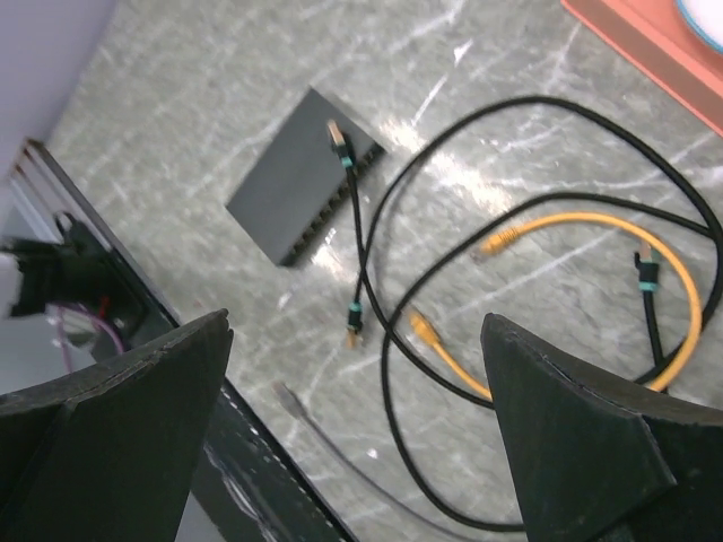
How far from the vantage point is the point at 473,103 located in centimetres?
40.2

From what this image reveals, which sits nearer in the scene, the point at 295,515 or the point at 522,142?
the point at 522,142

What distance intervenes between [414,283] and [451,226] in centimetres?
6.3

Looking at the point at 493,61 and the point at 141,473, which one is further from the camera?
the point at 493,61

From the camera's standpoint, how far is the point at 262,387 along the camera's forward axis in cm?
47.6

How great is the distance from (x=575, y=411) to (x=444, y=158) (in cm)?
35.4

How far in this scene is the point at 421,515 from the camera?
15.50 inches

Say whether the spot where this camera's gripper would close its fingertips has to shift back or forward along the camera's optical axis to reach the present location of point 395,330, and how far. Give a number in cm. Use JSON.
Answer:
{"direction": "forward", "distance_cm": 26.8}

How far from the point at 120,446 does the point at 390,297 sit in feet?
1.12

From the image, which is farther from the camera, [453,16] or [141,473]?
[453,16]

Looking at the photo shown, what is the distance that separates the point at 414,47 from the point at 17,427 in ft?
1.47

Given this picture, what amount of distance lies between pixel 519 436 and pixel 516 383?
0.044ft

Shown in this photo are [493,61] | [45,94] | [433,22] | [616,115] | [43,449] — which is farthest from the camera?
[45,94]

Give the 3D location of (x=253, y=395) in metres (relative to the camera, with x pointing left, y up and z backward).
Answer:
(0.126, -0.137, -0.481)

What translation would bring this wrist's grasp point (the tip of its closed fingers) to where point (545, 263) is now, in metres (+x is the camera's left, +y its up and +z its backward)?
(-0.150, 0.023, -0.217)

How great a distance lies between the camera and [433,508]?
1.279ft

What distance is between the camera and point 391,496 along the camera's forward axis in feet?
1.33

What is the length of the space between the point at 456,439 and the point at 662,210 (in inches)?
9.72

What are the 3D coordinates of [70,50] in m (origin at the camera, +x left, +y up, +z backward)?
(0.446, 0.326, -0.654)

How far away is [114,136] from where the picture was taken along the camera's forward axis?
61.4 cm

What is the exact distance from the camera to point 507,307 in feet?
1.23

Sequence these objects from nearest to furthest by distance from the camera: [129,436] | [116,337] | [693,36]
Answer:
1. [129,436]
2. [693,36]
3. [116,337]

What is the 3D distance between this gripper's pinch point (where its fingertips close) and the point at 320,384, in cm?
31.6

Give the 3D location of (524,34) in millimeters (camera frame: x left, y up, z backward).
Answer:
(-136, 206, -387)

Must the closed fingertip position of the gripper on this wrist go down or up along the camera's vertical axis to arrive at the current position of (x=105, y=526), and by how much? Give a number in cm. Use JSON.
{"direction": "down", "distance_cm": 3.0}

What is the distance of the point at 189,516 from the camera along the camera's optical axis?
1.649ft

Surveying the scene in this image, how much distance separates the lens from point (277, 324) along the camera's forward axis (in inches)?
18.67
